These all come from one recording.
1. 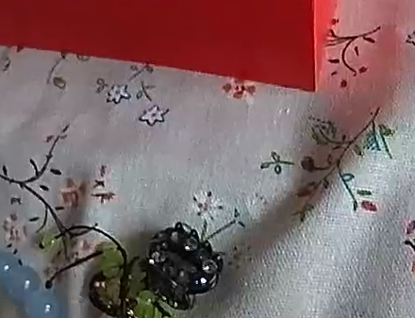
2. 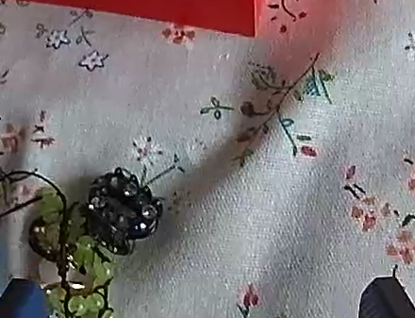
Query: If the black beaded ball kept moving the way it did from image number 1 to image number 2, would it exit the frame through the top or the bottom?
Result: The top
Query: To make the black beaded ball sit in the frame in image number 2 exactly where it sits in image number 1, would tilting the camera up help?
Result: Yes
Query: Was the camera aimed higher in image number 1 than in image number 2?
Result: Yes
